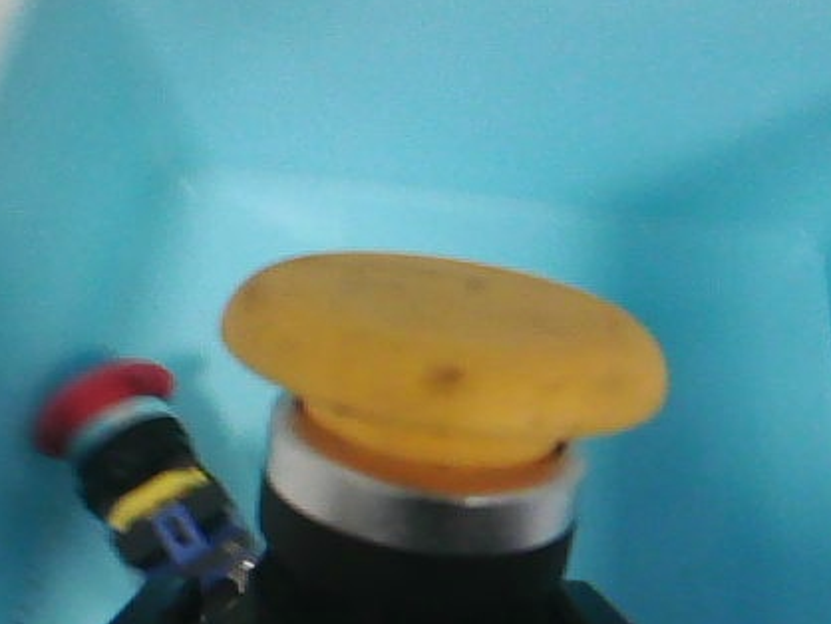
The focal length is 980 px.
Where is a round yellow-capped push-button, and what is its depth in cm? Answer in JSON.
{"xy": [438, 362], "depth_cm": 8.5}
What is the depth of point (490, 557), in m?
0.087
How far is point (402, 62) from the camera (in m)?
0.275
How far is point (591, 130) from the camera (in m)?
0.290
